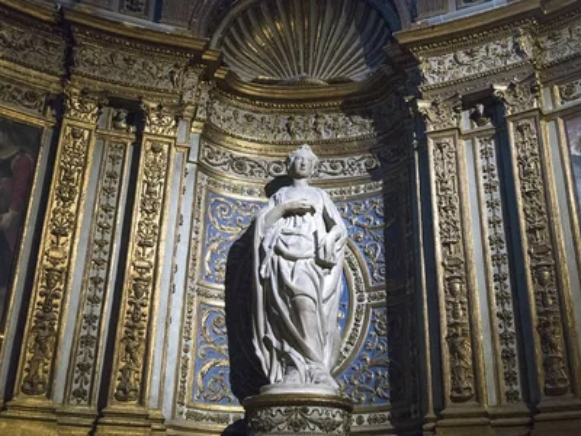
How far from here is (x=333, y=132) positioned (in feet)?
31.3

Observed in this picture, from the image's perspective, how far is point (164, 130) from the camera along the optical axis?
8442 mm

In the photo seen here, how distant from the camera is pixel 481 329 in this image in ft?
23.3

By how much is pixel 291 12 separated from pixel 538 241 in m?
5.31

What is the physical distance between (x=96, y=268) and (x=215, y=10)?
4.17 metres

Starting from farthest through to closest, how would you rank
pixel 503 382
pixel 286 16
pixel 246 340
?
pixel 286 16 > pixel 246 340 > pixel 503 382

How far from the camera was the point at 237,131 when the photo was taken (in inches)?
377

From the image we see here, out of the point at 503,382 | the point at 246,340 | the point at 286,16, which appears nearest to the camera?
the point at 503,382

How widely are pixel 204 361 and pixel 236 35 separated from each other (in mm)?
4920

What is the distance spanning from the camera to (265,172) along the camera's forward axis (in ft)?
31.0

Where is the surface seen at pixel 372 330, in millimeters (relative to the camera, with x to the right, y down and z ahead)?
(990, 1357, 8238)

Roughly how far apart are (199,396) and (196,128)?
133 inches

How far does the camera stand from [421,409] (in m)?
7.31

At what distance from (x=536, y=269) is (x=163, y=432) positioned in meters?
4.24

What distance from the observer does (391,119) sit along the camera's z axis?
9210mm

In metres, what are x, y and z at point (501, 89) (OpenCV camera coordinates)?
(2.45, -1.49, 7.90)

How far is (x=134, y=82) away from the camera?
8557mm

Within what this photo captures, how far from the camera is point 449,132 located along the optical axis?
26.6ft

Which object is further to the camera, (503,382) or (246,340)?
(246,340)

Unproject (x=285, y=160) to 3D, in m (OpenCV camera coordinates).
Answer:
(-0.07, -0.77, 9.16)

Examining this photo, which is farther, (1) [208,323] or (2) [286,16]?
(2) [286,16]

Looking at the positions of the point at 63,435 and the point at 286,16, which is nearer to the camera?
the point at 63,435

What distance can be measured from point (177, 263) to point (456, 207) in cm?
332
